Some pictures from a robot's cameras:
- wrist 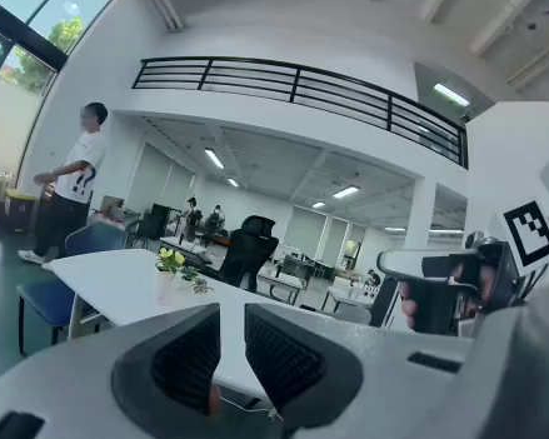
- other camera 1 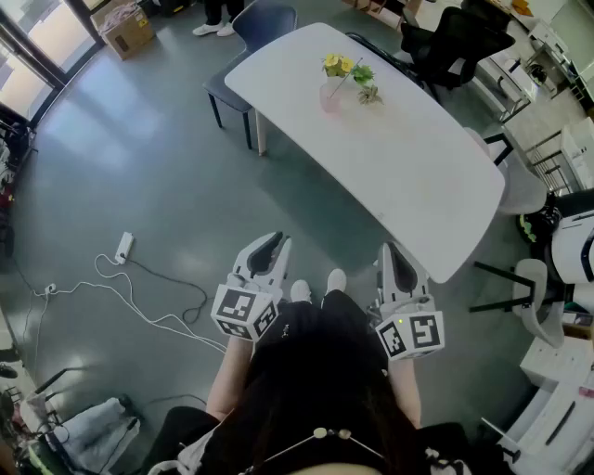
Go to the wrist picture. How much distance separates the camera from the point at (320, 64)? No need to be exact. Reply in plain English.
Somewhere near 2.6 m.
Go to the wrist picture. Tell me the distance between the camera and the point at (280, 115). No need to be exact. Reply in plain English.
2.4 m from the camera.
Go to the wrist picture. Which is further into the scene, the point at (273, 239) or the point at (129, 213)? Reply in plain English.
My answer is the point at (129, 213).
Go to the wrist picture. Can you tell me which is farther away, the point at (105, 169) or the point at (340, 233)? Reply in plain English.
That would be the point at (340, 233).
